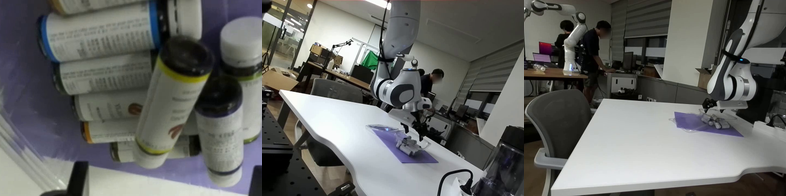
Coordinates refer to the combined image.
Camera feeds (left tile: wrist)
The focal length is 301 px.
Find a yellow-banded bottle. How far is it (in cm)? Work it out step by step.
Position in the image: (172, 106)
Opposite edges: (148, 92), (190, 113)
Size in pixels = sqrt((190 - 148)**2 + (113 - 92)**2) = 47 px
Physical size ~ 2.3 cm
Distance from the camera = focal length * physical size / size in pixels = 301 * 2.3 / 47 = 14.7 cm
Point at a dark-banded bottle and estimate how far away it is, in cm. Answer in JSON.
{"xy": [219, 138], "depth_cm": 16.1}
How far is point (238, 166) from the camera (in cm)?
18.8
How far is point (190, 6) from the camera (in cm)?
12.8
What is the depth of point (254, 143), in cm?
23.0
